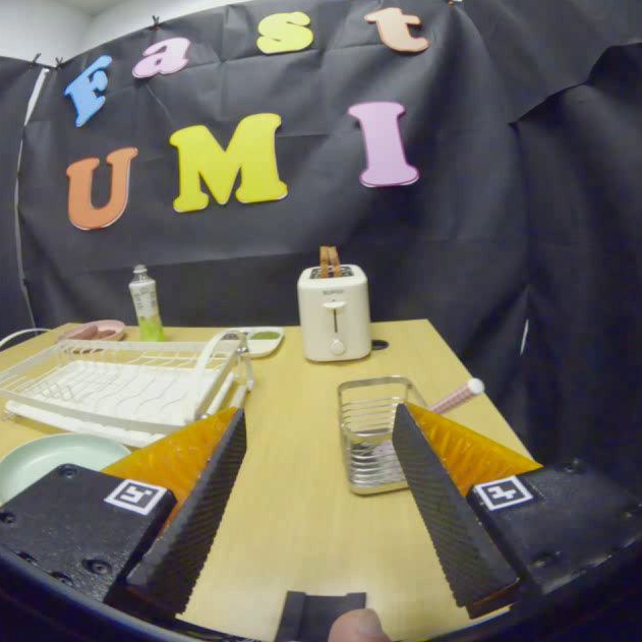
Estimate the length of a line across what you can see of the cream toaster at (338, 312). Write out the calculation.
Real size ≈ 12.1 cm
Edges: (299, 316), (369, 310)
Apparent size = √((369 − 299)² + (316 − 310)²) = 70 px
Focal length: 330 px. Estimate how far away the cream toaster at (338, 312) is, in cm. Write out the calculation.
Distance from the camera = focal length × real size / apparent size = 330 × 12.1 / 70 = 57.0 cm
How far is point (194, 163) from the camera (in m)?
0.852
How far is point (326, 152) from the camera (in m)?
0.847
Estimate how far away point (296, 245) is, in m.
0.888
